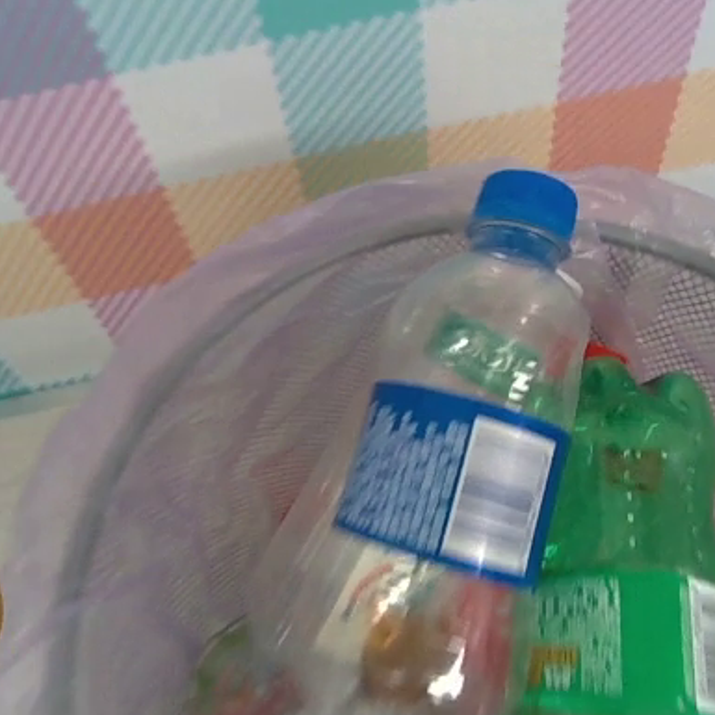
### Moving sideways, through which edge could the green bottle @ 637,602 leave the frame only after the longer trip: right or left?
Left

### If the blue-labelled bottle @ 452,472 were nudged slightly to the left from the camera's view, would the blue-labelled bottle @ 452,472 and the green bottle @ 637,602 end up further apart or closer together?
Further apart

